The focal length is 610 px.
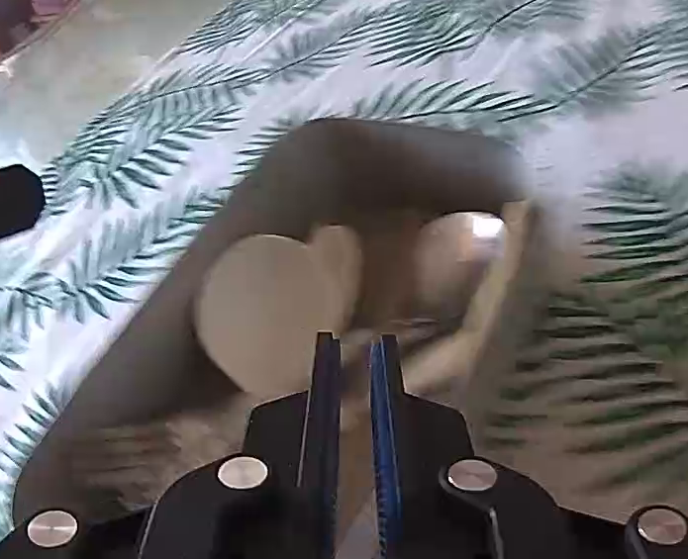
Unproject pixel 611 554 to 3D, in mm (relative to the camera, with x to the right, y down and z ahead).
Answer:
(35, 38, 71)

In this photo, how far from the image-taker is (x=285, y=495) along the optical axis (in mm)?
83

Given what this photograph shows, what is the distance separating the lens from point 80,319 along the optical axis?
1.009 ft

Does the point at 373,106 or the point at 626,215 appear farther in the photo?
the point at 373,106

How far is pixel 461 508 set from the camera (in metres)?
0.08

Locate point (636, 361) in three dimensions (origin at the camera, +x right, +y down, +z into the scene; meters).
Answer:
(0.104, 0.032, 0.200)

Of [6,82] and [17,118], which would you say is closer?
[17,118]

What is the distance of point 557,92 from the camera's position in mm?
306

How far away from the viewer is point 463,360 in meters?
0.21

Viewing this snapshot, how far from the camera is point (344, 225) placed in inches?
11.02

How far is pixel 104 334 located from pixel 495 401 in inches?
7.62

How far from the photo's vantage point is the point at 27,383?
287 mm

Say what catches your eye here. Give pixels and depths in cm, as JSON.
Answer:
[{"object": "blurred tray", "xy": [355, 151], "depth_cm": 26.0}]

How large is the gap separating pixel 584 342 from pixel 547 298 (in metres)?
0.03

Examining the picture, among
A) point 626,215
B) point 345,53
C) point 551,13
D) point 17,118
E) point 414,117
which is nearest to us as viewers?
point 626,215

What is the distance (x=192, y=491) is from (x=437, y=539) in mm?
33

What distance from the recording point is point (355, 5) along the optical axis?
448 mm

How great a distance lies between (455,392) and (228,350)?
0.282 ft
